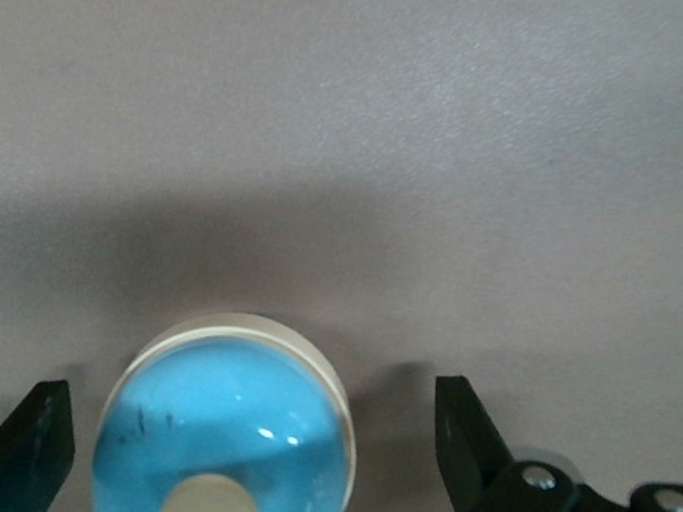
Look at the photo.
Straight-line distance, gripper fingertips to the blue bell at x=222, y=441?
Answer: 38 mm.
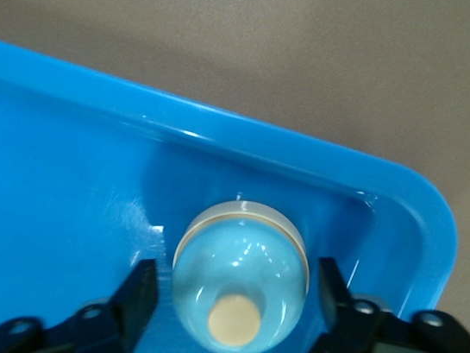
Straight-line distance, gripper fingertips to the bell?
Answer: 36 mm.
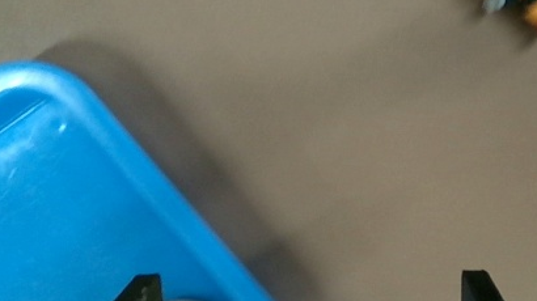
Straight-line distance, gripper fingertips to the tray at x=94, y=225?
Answer: 174 mm.
